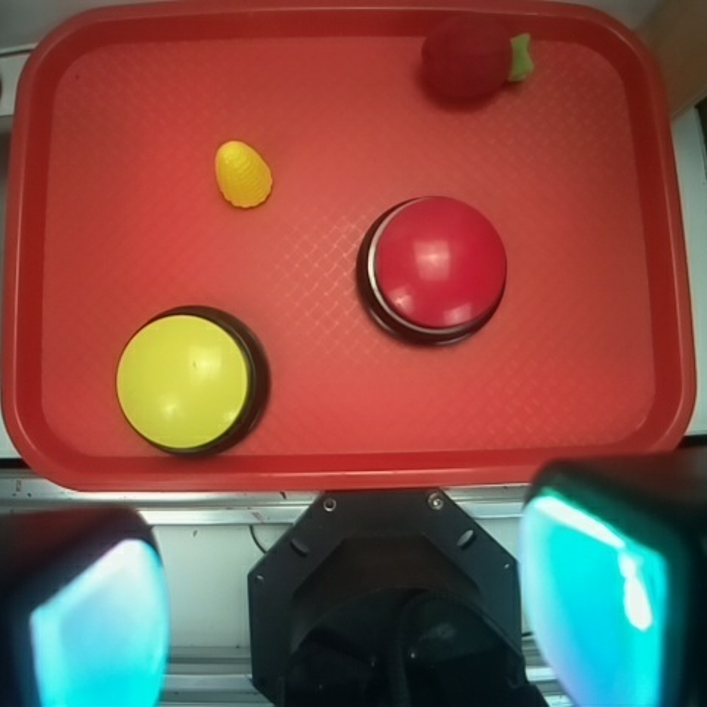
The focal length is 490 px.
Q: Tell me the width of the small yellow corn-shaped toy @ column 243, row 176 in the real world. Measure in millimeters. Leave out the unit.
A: 33
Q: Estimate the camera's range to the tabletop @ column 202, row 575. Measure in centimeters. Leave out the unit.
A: 28.3
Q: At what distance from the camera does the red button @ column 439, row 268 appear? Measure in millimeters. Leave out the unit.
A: 260
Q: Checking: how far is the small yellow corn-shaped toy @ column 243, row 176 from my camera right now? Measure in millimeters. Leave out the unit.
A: 267
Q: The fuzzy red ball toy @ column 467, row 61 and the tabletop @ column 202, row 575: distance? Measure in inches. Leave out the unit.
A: 13.5
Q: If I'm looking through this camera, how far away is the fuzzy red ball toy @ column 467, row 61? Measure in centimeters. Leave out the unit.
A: 27.8
